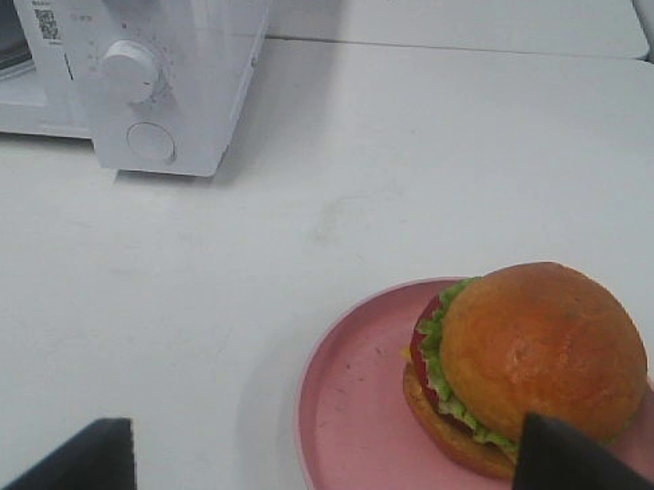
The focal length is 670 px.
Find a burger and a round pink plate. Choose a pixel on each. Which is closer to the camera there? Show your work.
Burger: pixel (527, 359), depth ~ 31.6 cm
Round pink plate: pixel (356, 453), depth ~ 37.9 cm
Depths: 31.6 < 37.9
Answer: burger
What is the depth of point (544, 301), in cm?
32.7
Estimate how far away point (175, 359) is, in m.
0.430
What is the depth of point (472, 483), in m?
0.368
